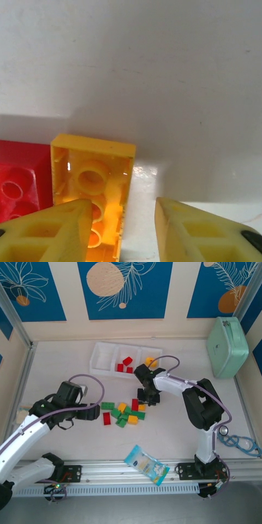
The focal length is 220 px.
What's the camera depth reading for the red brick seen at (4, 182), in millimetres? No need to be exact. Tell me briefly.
Close to 79 mm.

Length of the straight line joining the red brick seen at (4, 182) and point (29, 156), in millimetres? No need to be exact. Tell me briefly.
Approximately 13 mm.

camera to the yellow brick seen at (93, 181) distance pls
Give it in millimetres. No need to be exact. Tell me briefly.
Estimated at 88 mm.

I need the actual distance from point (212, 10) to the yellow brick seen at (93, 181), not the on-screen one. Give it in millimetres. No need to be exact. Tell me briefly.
Around 75 mm, point to point.

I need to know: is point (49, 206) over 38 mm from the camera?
Yes.

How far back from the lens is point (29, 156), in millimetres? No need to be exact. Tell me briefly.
86 mm or so.

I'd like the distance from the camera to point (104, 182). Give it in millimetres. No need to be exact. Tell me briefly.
Roughly 84 mm from the viewpoint.

